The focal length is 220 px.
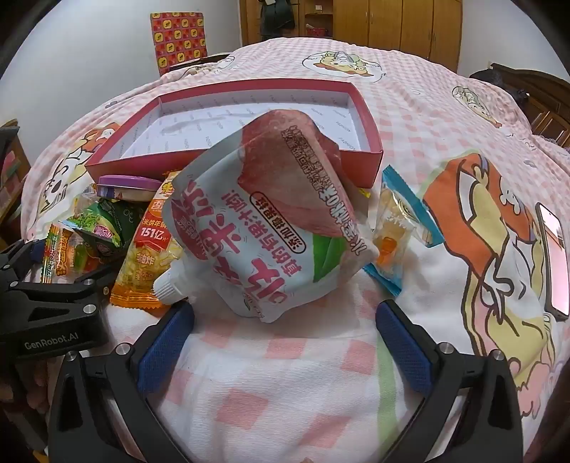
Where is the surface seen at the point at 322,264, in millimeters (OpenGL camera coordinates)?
(13, -9, -80)

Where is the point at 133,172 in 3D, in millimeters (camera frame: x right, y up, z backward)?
(-133, 59, -151)

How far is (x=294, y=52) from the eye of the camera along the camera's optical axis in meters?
0.59

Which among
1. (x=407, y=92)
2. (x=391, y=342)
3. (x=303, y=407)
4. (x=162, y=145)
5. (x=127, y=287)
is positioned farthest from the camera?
(x=407, y=92)

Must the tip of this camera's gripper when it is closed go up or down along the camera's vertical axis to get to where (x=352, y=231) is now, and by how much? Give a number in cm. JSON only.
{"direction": "up", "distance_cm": 3.9}

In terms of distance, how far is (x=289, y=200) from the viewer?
2.92 inches

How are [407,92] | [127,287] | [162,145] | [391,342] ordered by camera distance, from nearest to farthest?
[391,342] → [127,287] → [162,145] → [407,92]

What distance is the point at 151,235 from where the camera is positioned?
0.11m

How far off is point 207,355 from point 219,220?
56 mm

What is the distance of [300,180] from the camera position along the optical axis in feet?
0.24

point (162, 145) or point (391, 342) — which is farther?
point (162, 145)

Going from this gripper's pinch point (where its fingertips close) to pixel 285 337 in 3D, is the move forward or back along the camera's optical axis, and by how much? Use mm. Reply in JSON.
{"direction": "back", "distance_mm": 43}

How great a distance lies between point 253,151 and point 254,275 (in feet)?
0.14

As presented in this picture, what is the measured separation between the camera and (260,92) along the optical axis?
9.51 inches

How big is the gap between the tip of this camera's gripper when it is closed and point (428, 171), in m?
0.16

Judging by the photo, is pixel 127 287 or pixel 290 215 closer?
pixel 290 215

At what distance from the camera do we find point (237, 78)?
389 mm

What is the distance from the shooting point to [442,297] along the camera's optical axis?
95 millimetres

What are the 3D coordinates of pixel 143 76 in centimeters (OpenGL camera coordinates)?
(-126.8, 145.4, -122.0)

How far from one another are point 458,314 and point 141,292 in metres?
0.17

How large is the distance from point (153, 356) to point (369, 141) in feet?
0.63

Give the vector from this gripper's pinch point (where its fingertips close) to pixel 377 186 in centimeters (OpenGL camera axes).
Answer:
(6.8, 7.7, -2.4)

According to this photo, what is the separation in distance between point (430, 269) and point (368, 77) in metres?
0.64

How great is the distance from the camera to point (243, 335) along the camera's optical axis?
8.8 cm

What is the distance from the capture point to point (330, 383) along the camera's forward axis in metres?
0.07

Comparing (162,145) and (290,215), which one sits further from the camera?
(162,145)

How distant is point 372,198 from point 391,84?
0.46 metres
